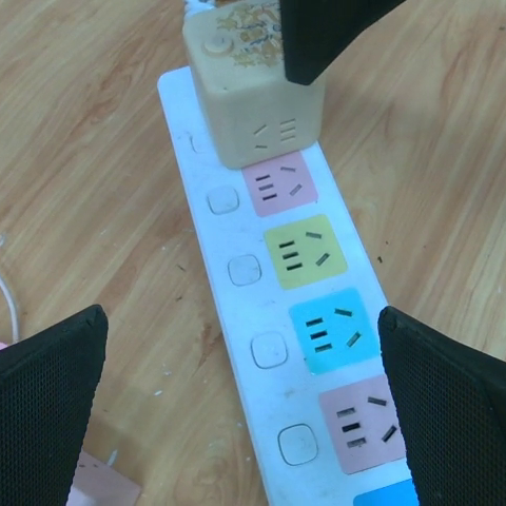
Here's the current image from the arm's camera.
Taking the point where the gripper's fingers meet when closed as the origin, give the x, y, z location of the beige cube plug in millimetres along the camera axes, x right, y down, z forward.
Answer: (9, -86, 60)
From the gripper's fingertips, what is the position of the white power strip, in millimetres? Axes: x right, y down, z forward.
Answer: (27, 0, 68)
